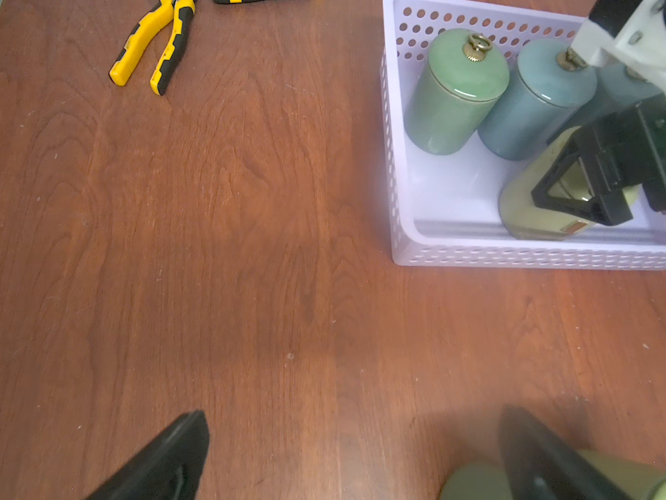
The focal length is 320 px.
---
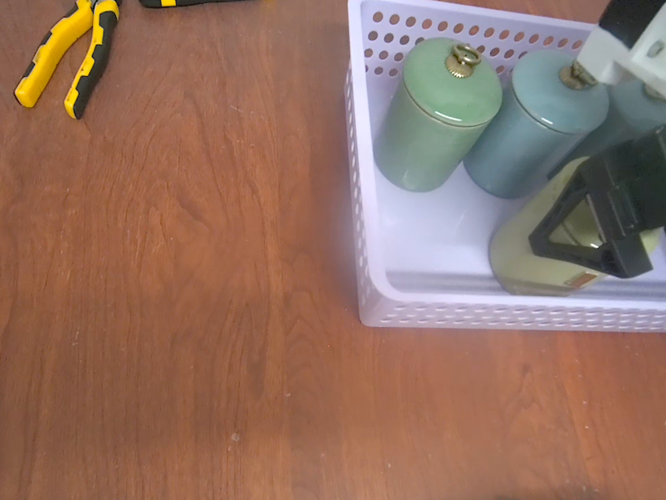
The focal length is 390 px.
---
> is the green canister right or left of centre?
right
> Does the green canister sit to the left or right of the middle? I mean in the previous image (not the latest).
right
